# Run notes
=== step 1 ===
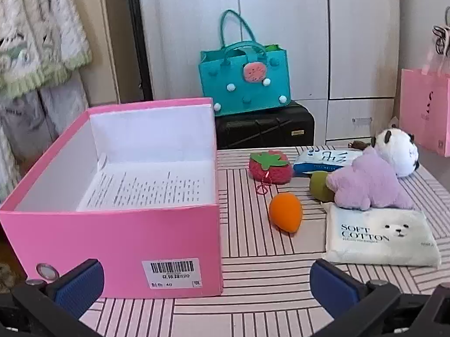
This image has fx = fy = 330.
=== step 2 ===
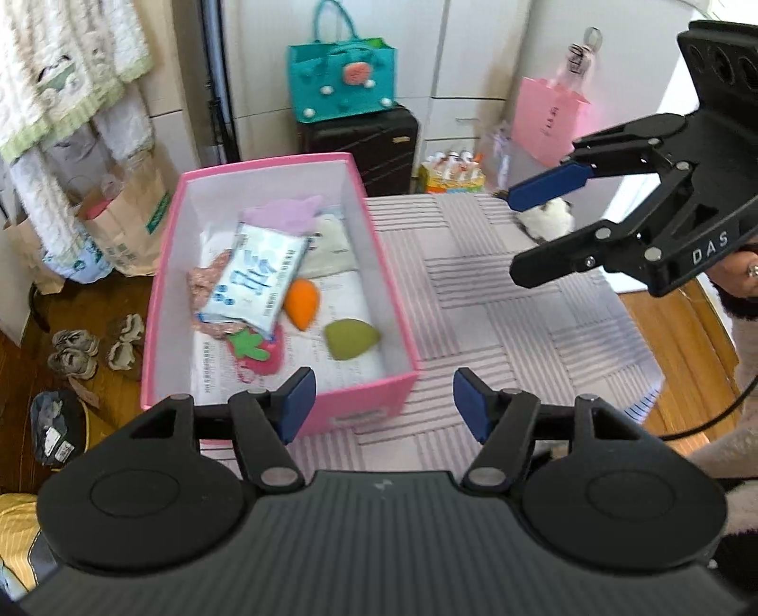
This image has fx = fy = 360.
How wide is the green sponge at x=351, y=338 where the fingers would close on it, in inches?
About 2.0 in
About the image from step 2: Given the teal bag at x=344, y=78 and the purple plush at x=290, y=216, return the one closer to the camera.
The purple plush
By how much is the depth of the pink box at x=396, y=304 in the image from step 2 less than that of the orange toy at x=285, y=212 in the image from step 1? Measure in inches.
2.9 in
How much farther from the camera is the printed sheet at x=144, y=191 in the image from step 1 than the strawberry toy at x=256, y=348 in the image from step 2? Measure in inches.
5.8 in
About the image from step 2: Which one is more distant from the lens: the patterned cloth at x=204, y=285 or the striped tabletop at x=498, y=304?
The striped tabletop
